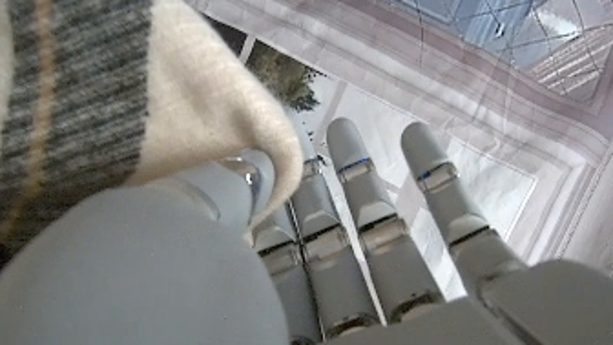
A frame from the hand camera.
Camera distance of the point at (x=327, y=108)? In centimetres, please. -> Its depth is about 50.3 cm.
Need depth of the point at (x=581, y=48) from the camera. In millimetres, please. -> Its depth is about 513 mm.
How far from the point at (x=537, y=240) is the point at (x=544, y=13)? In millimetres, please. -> Somewhere around 248 mm.
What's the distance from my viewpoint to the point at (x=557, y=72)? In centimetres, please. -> About 51.0 cm from the camera.
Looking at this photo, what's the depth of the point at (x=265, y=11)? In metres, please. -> The camera is 0.526 m from the point at (x=265, y=11).
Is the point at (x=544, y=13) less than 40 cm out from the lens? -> no
